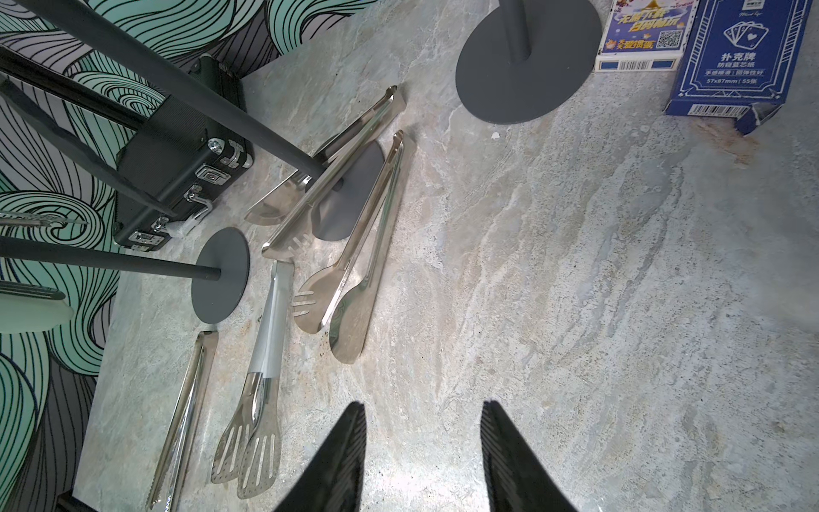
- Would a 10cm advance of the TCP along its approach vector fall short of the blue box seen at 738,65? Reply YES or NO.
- YES
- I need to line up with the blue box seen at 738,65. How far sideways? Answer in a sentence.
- The left/right displacement of the blue box seen at 738,65 relative to the tool tip is 23.3cm right.
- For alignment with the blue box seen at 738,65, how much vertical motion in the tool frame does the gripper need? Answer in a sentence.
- In the end effector frame, the vertical misalignment between the approach axis and the blue box seen at 738,65 is 10.9cm up.
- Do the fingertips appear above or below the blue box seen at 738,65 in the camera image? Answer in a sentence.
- In the camera image, the fingertips are below the blue box seen at 738,65.
